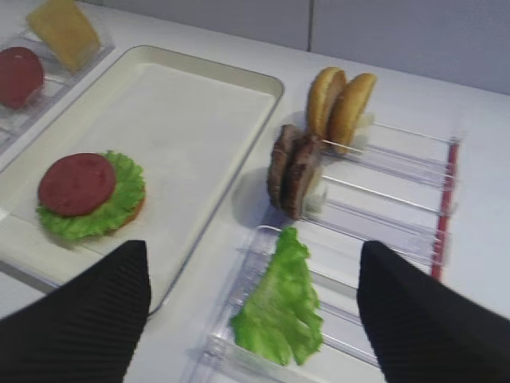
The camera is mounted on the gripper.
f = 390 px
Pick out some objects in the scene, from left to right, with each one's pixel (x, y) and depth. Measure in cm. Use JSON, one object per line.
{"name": "clear plastic container", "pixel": [57, 81], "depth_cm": 58.2}
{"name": "yellow cheese slice", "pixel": [70, 35], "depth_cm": 57.7}
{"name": "brown burger patty", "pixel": [76, 184], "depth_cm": 42.7}
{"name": "green lettuce leaf", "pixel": [128, 191], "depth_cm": 43.0}
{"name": "white tray", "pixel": [191, 123], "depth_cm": 52.3}
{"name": "green lettuce leaf", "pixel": [279, 322], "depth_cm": 31.2}
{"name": "brown burger patty", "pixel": [282, 152], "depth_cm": 36.5}
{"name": "brown burger patty", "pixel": [306, 159], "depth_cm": 36.5}
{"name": "clear plastic container", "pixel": [343, 329], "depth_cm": 35.7}
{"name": "clear plastic container", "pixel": [398, 189], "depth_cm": 45.1}

